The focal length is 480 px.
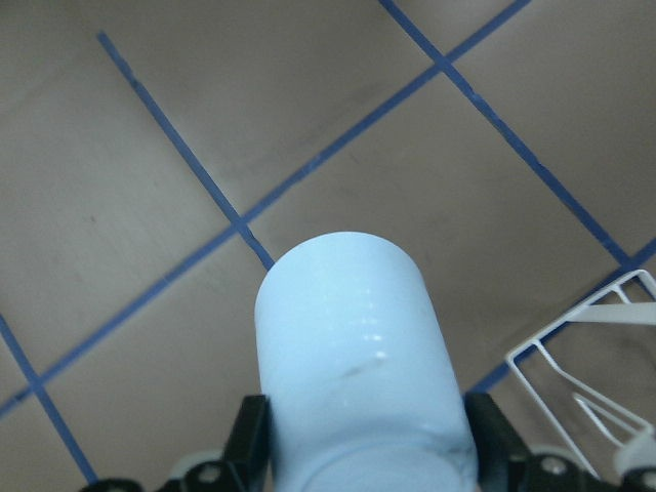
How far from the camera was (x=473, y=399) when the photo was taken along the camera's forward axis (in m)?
0.147

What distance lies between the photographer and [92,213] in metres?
0.458

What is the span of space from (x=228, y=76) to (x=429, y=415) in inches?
16.42

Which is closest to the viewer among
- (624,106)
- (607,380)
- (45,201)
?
(607,380)

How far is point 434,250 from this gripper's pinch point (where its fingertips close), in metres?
0.271

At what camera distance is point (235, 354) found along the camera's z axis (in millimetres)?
421

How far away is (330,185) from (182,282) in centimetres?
16.2

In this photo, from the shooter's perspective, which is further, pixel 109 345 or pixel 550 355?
pixel 109 345

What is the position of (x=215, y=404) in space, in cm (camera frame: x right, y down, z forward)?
(-10.0, 13.8, 41.6)

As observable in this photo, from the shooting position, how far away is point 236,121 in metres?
0.455

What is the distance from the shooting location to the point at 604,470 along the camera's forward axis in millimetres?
368

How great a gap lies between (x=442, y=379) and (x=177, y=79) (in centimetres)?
42.8

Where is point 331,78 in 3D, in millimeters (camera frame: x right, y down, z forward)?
(1, -158, 450)

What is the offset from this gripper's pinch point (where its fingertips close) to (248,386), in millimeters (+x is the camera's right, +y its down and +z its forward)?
(-83, 65, 255)

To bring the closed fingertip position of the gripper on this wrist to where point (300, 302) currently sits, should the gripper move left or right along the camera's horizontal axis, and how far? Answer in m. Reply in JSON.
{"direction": "left", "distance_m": 0.021}

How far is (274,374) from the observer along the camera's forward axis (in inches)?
5.90

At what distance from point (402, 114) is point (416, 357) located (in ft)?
1.103

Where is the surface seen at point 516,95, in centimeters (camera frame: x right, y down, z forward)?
(16.6, -13.5, 42.7)

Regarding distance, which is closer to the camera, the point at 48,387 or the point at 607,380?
the point at 607,380

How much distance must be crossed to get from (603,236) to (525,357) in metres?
0.121

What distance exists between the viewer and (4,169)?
1.566 feet

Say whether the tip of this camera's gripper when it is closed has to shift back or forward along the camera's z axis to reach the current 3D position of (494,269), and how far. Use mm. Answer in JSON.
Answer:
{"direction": "forward", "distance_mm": 245}

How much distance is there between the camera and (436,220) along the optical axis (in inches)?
16.45

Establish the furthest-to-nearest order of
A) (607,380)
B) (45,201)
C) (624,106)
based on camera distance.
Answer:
(45,201)
(624,106)
(607,380)

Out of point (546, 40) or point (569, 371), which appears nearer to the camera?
point (569, 371)

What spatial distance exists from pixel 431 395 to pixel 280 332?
0.053m

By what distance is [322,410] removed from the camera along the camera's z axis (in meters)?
0.127
